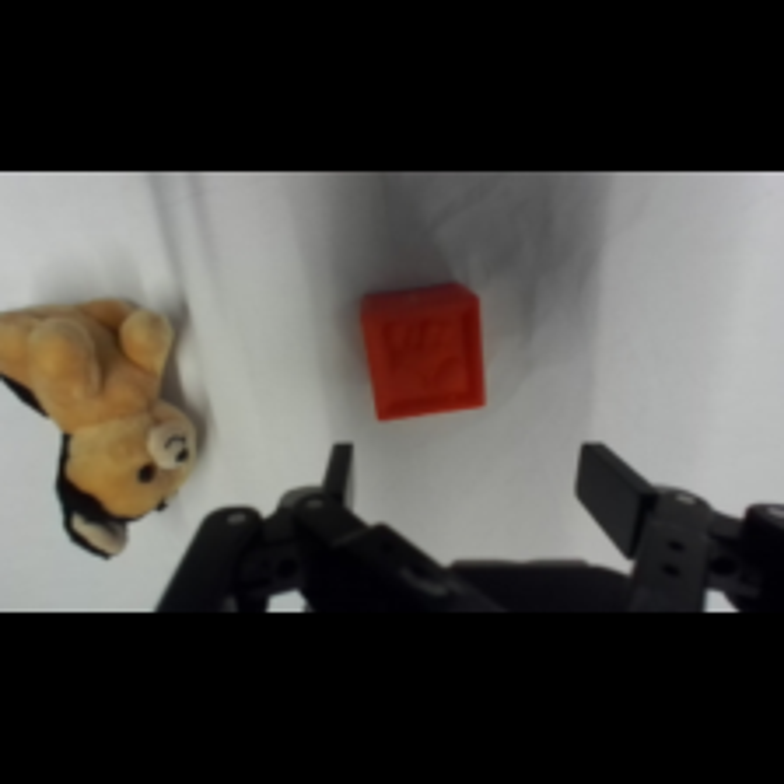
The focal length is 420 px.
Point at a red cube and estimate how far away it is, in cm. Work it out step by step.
Position in the image: (421, 351)
Opposite edges: (368, 358), (480, 343)
Apparent size = sqrt((480 - 368)^2 + (358 - 343)^2) = 113 px
Actual size ≈ 5.3 cm
Depth = focal length * actual size / apparent size = 420 * 5.3 / 113 = 19.7 cm
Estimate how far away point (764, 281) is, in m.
0.237
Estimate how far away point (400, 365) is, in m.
0.203
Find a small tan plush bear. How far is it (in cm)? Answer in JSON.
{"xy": [103, 411], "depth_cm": 20.8}
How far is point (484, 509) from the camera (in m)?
0.289
